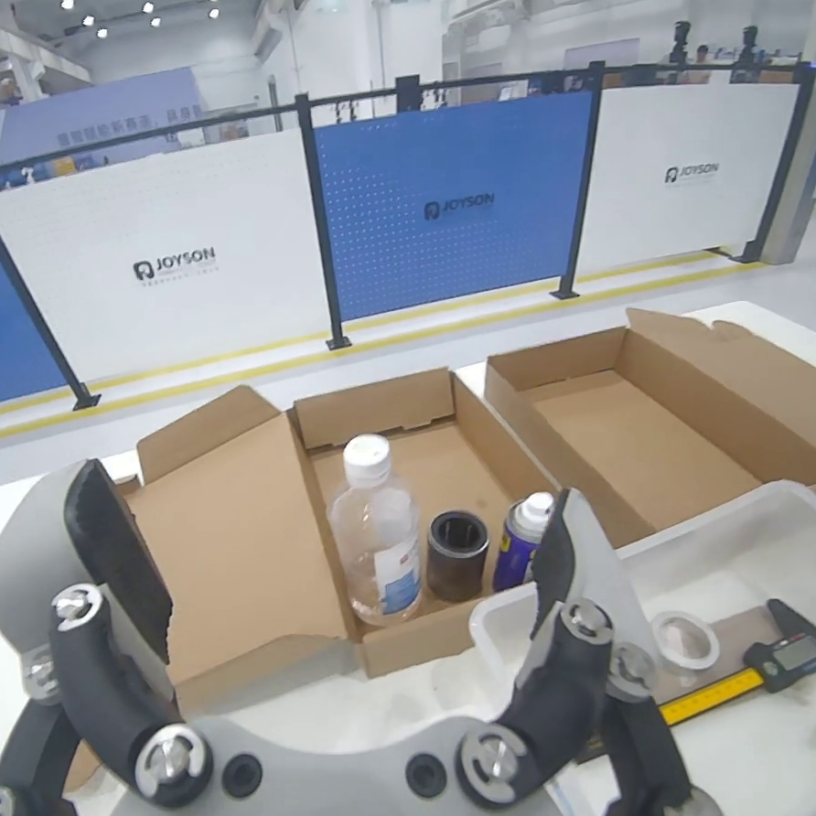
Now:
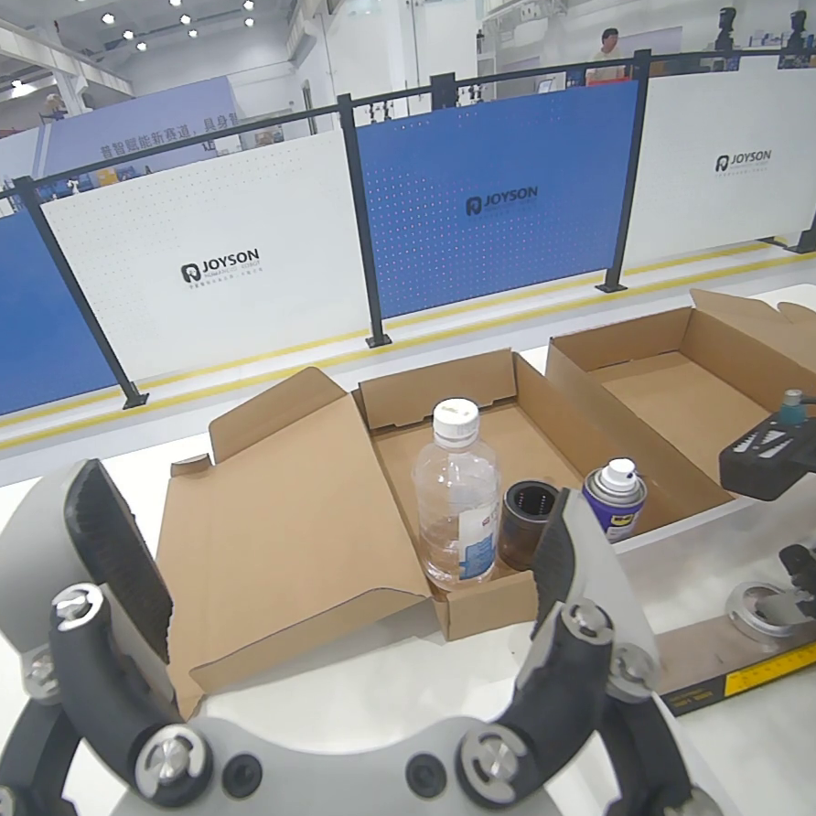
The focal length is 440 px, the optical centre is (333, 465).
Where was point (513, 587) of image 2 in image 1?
[430, 626]
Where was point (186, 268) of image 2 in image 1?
[138, 265]
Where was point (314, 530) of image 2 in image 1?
[237, 561]
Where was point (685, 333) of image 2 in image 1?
[620, 352]
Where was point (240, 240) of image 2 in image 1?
[195, 237]
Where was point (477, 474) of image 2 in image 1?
[394, 509]
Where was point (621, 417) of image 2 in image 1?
[551, 441]
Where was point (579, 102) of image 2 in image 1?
[535, 111]
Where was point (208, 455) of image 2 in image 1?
[136, 475]
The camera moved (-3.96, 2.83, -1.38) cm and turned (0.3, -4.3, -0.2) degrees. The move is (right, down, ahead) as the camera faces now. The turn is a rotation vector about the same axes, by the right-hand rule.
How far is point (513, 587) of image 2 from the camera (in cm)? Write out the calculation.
In image 1: (430, 626)
Lens distortion: small
Corrected for the turn = (430, 626) rotated by (-0.3, 4.3, 0.2) degrees = (465, 632)
Parallax in x = 465 − 513 = -48 px
Pixels from centre = 465 − 333 = 132 px
Depth = (focal length × move right − pixels from centre × move ahead) / parallax = (440 × (-3.96) − 132 × (-1.38)) / (-48) = (-1742.4 − (-182.16)) / (-48) = -1560.24 / (-48) = 32.5 cm
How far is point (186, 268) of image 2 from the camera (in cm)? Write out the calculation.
In image 1: (138, 265)
Lens distortion: small
Corrected for the turn = (138, 265) rotated by (-0.3, 4.3, 0.2) degrees = (177, 273)
Parallax in x = 177 − 186 = -9 px, too small to triangulate
Depth ≈ 219.2 cm
